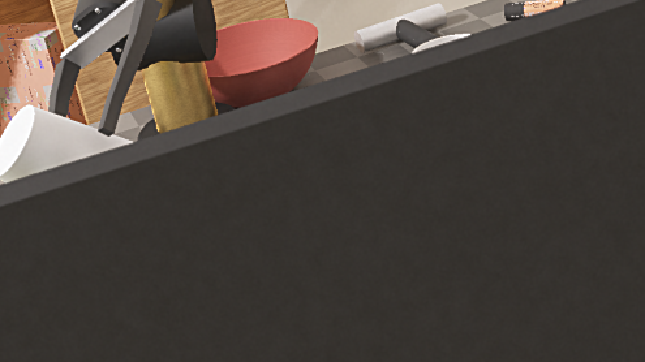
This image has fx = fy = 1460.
Input: I'd like the distance from the camera to pixel (252, 94). Tell me briefly.
Output: The depth at pixel (252, 94) is 1.59 meters.
Input: pixel (162, 11) further than 0.7 meters from cam
Answer yes or no.
Output: yes
Input: Which is closer to the camera if you compare pixel (51, 125) and the battery seen at (529, 8)? Use a full sentence.
Output: Of pixel (51, 125) and the battery seen at (529, 8), the shallower in depth is pixel (51, 125).
Input: Pixel (413, 228) or pixel (280, 82): which one is farther away from the camera? Use a full sentence.
Output: Seen from the camera, of pixel (413, 228) and pixel (280, 82) the further one is pixel (280, 82).
Input: Which one is deeper in the image, pixel (86, 30) or the bowl seen at (259, 52)? Use a full sentence.
Output: Between the bowl seen at (259, 52) and pixel (86, 30), the one lying at greater depth is the bowl seen at (259, 52).
Input: What's the range from the camera to pixel (269, 73)? Tell me briefly.
Output: Along the camera's viewing axis, pixel (269, 73) is 1.57 meters out.
Input: Using depth, how far is the bowl seen at (259, 52) from pixel (413, 228)? Use a full sentence.
Output: The real-world distance between the bowl seen at (259, 52) and pixel (413, 228) is approximately 1.12 meters.
